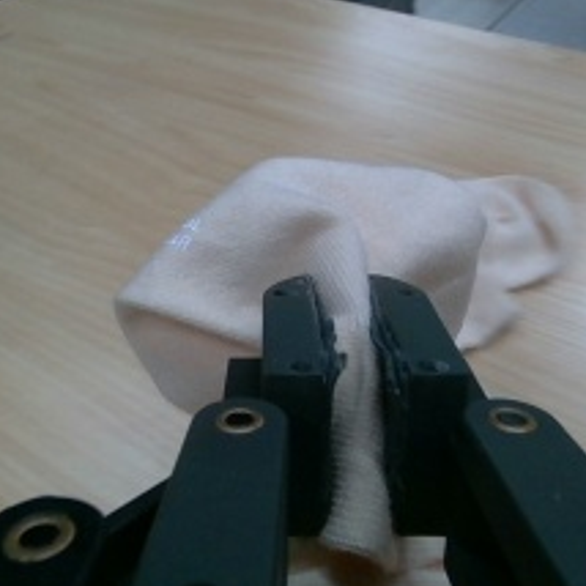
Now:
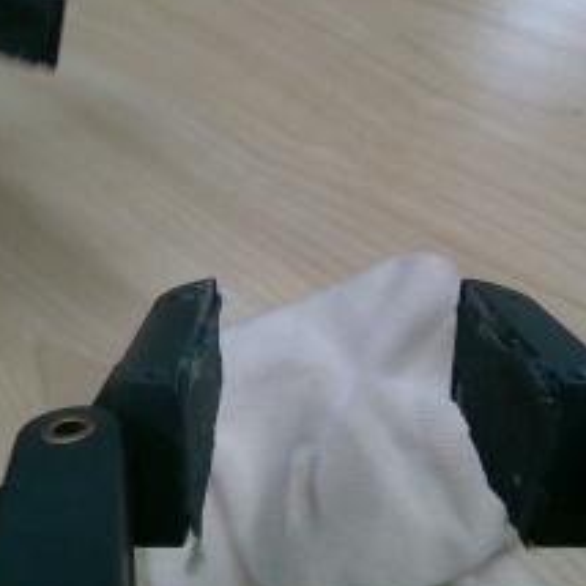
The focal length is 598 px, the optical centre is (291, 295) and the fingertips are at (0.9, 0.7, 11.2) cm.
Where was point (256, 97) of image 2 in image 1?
[44, 192]
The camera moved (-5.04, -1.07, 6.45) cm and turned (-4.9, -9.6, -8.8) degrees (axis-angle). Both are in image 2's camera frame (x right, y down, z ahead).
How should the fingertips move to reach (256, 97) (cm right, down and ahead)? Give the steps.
Same point in image 1: (44, 192)
Lens distortion: small
Corrected for the turn = (44, 192) rotated by (4.9, 9.6, 8.8) degrees = (172, 117)
Parallax in x = 172 - 256 = -84 px
Pixels from centre = 172 - 291 = -119 px
Depth = (focal length · move right - pixels from centre · move ahead) / parallax = (598 · (-5.04) - (-119) · 6.45) / (-84) = (-3013.92 - (-767.55)) / (-84) = -2246.37 / (-84) = 26.7 cm
Right of the camera = (x - centre x) · depth / focal length = (256 - 291) · 26.7 / 598 = -1.6 cm
Down from the camera = (y - centre y) · depth / focal length = (97 - 295) · 26.7 / 598 = -8.8 cm
From the fingertips = (right, down, depth) - fingertips = (-1.6, -8.8, 26.7) - (0.9, 0.7, 11.2) = (-2.5, -9.5, 15.5) cm
Between the fingers? no
